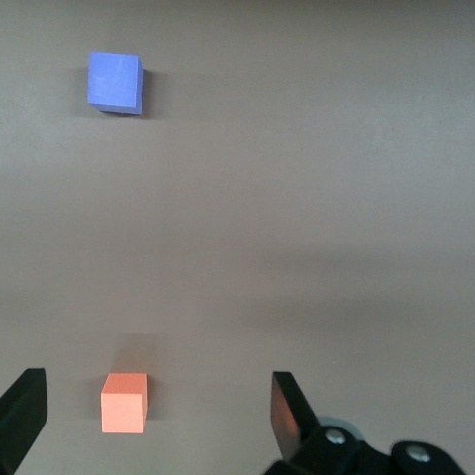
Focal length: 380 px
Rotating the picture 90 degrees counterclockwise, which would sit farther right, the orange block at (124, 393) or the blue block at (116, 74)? the orange block
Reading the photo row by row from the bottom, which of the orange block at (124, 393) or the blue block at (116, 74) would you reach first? the orange block
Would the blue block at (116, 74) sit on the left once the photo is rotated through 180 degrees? no
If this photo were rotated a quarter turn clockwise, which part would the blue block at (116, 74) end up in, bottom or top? top
